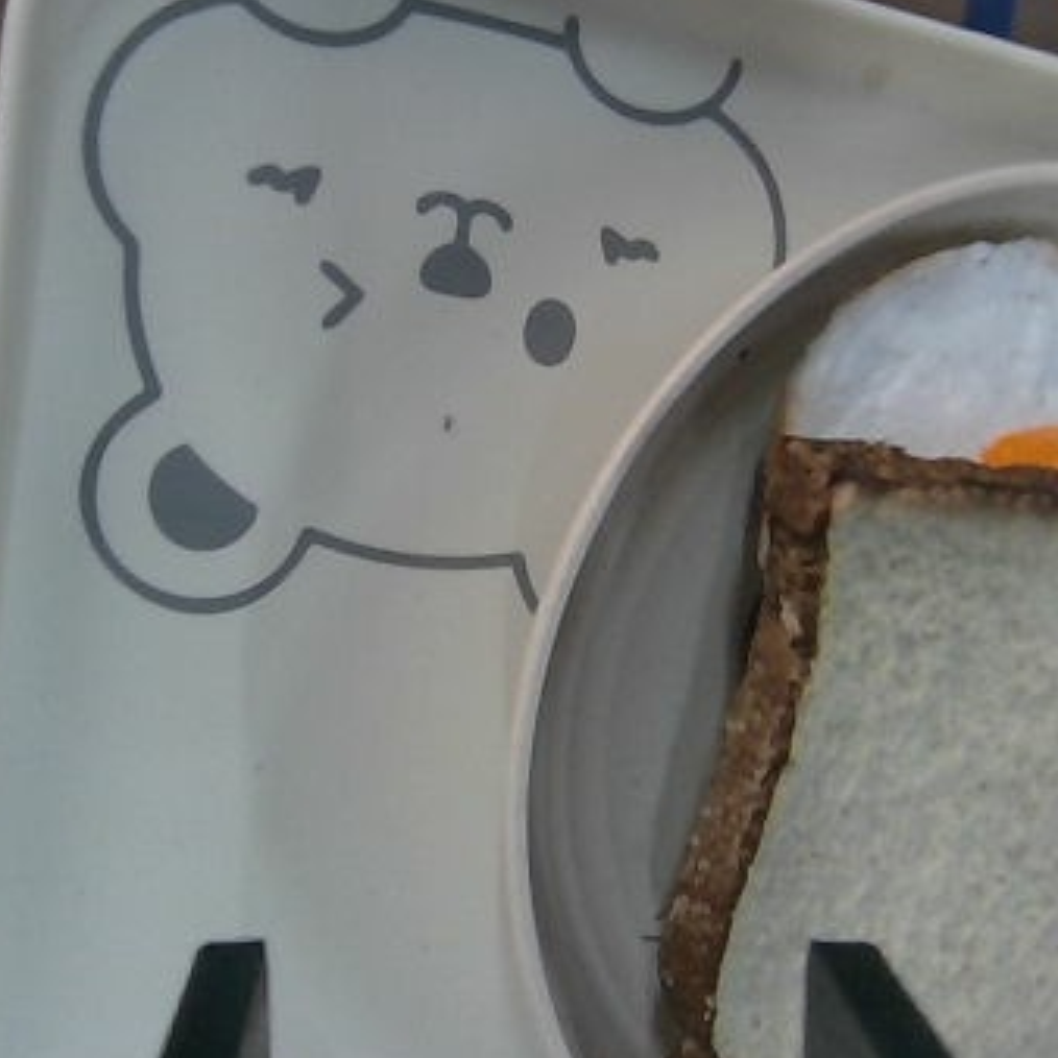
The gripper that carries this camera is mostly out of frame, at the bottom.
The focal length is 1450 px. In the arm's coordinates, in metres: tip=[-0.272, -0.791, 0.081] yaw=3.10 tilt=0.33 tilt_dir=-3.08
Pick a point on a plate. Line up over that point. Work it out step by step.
Plate: at (649, 602)
Where the gripper would land: (342, 824)
Offset right in the image ≈ 0.054 m
Offset up in the image ≈ 0.032 m
Image right, in the arm's axes = (cos(yaw), sin(yaw)) = (cos(3.10), sin(3.10)) = (-0.999, 0.042)
Image up, in the arm's axes = (-sin(yaw), cos(yaw)) = (-0.042, -0.999)
Move = offset right × image right + offset up × image up = 0.054 × (-0.999, 0.042) + 0.032 × (-0.042, -0.999) = (-0.055, -0.030) m
Target = tip + move = (-0.272, -0.791) + (-0.055, -0.030) = (-0.327, -0.821) m
Length of the move = √((-0.055)² + (-0.030)²) = 0.063 m
Lined up already (within 0.02 m)? 0.063 ≥ 0.02, so no
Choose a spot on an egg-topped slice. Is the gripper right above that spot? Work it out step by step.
Egg-topped slice: at (1018, 352)
Where the gripper would land: (342, 824)
Offset right in the image ≈ 0.113 m
Offset up in the image ≈ 0.074 m
Image right, in the arm's axes = (cos(yaw), sin(yaw)) = (cos(3.10), sin(3.10)) = (-0.999, 0.042)
Image up, in the arm's axes = (-sin(yaw), cos(yaw)) = (-0.042, -0.999)
Move = offset right × image right + offset up × image up = 0.113 × (-0.999, 0.042) + 0.074 × (-0.042, -0.999) = (-0.116, -0.069) m
Target = tip + move = (-0.272, -0.791) + (-0.116, -0.069) = (-0.388, -0.860) m
Length of the move = √((-0.116)² + (-0.069)²) = 0.135 m
Lined up (within 0.02 m)? 0.135 ≥ 0.02, so no
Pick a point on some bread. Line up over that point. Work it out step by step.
Bread: at (1040, 705)
Where the gripper would land: (342, 824)
Offset right in the image ≈ 0.100 m
Offset up in the image ≈ 0.019 m
Image right, in the arm's axes = (cos(yaw), sin(yaw)) = (cos(3.10), sin(3.10)) = (-0.999, 0.042)
Image up, in the arm's axes = (-sin(yaw), cos(yaw)) = (-0.042, -0.999)
Move = offset right × image right + offset up × image up = 0.100 × (-0.999, 0.042) + 0.019 × (-0.042, -0.999) = (-0.101, -0.015) m
Target = tip + move = (-0.272, -0.791) + (-0.101, -0.015) = (-0.373, -0.806) m
Length of the move = √((-0.101)² + (-0.015)²) = 0.102 m
Lined up already (within 0.02 m)? 0.102 ≥ 0.02, so no
